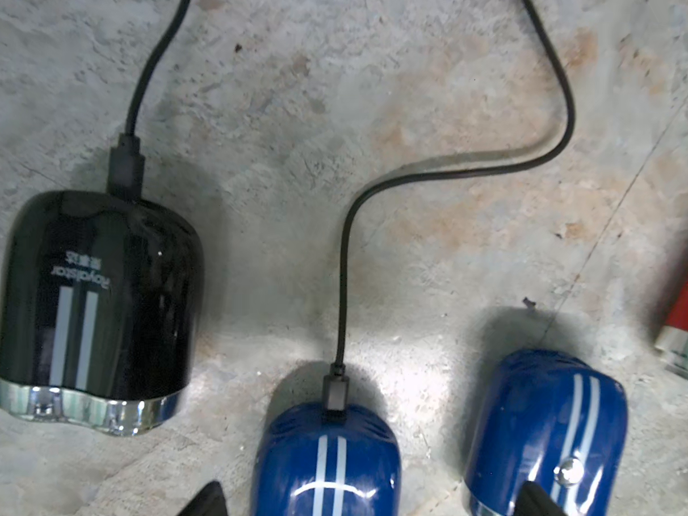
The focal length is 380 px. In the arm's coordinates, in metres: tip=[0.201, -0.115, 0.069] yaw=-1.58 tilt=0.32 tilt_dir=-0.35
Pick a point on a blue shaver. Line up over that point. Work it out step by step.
Blue shaver: pixel (324, 479)
Going straight down, the gripper lands at: (353, 383)
Gap right in the picture ≈ -0.012 m
Gap up in the picture ≈ -0.019 m
Picture right, in the arm's axes = (cos(yaw), sin(yaw)) = (cos(-1.58), sin(-1.58)) = (-0.009, -1.000)
Picture up, in the arm's axes = (-sin(yaw), cos(yaw)) = (1.000, -0.009)
Move = gap right · picture right + gap up · picture up = -0.012 · (-0.009, -1.000) + (-0.019) · (1.000, -0.009) = (-0.019, 0.012) m
New position = tip + move = (0.201, -0.115) + (-0.019, 0.012) = (0.182, -0.103) m
Distance to move = √((-0.019)² + 0.012²) = 0.022 m
Lined up before the move (within 0.02 m)? 0.022 ≥ 0.02, so no
